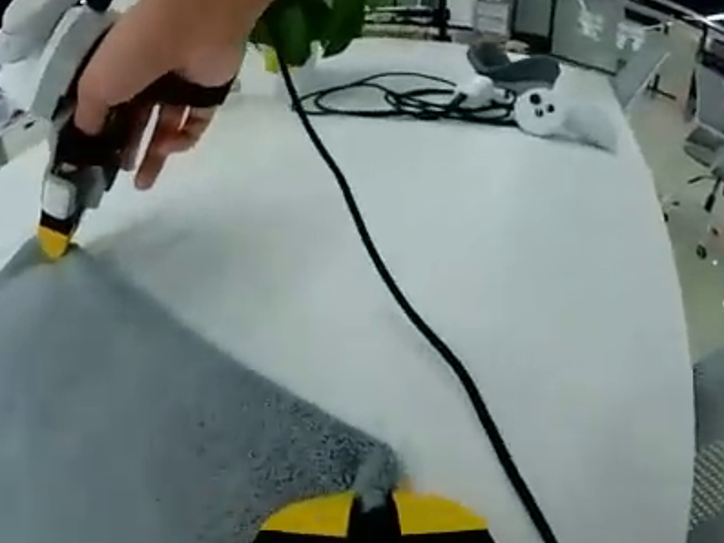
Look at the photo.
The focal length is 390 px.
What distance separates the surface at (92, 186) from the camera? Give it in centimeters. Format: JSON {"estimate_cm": 19.9}
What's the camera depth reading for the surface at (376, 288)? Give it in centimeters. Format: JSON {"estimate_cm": 20.1}
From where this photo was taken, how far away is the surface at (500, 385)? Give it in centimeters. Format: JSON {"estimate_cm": 15.2}
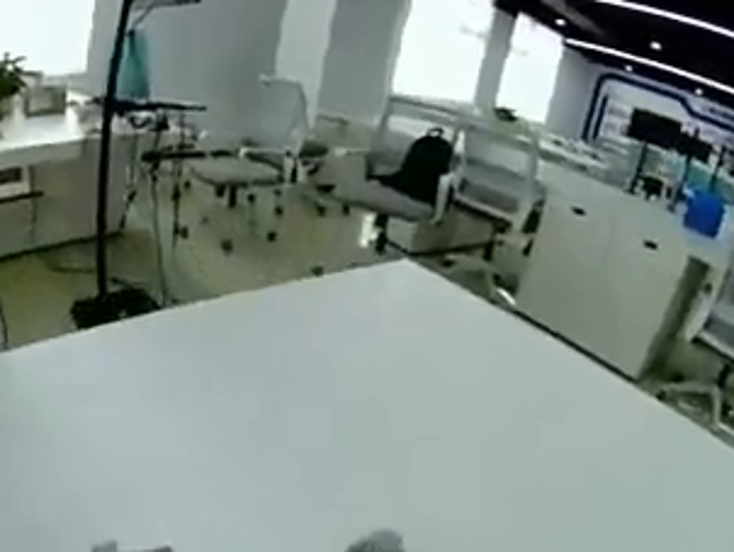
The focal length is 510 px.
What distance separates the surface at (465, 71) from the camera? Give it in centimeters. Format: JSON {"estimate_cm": 586.0}
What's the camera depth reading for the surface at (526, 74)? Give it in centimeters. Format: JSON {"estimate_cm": 618.7}
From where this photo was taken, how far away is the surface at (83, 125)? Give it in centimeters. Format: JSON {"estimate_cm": 205.2}
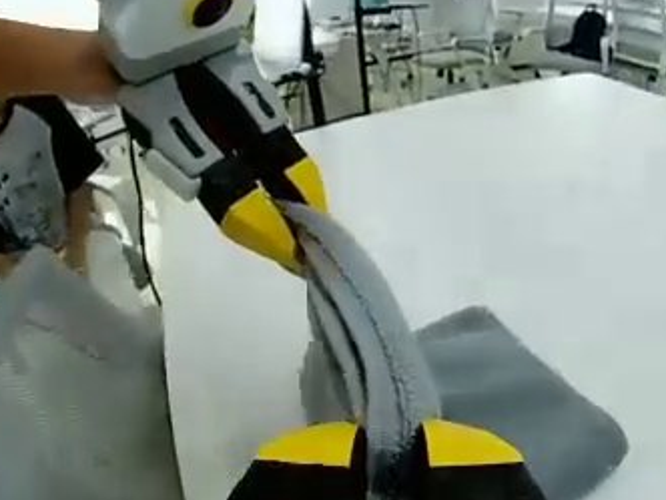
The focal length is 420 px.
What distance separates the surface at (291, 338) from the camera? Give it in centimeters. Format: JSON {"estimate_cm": 39.7}
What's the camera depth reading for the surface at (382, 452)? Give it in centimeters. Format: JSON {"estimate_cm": 10.2}
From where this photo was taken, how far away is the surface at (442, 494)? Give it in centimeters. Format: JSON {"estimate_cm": 7.3}
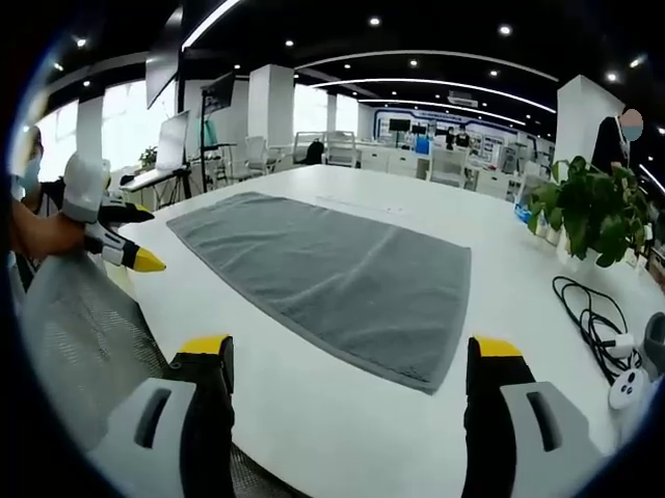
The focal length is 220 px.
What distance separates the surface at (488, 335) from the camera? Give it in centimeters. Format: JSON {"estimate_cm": 21.9}
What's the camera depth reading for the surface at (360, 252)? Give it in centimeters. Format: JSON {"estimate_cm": 39.2}
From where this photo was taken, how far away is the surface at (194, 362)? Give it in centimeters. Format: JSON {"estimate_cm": 6.6}
